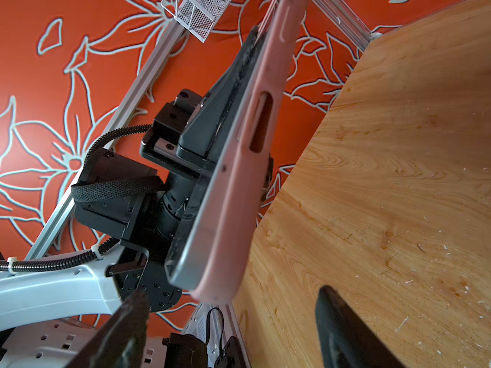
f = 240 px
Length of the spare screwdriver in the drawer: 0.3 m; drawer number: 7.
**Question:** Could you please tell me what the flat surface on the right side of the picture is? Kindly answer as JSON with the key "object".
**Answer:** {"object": "wooden tabletop"}

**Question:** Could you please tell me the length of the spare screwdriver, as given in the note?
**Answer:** The spare screwdriver is given as 0.3 m long.

**Question:** Is the pink phone case at (255, 160) left or right of the gripper, and by how much? I need it in m.
**Answer:** 0.008 to the right

**Question:** What up/down adjustment of the end effector, in its own frame, centers it on the pink phone case at (255, 160)? I need it in m.
**Answer:** 0.054 up

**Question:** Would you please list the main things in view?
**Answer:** Robot arm, pink case-like object, wooden surface, floral backdrop, metal rails, cables, gripper fingers

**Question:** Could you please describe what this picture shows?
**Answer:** A robot arm with black and white parts is seen close to a pink, case-like object above a wooden surface, with an orange-red backdrop patterned with white flower outlines behind it.

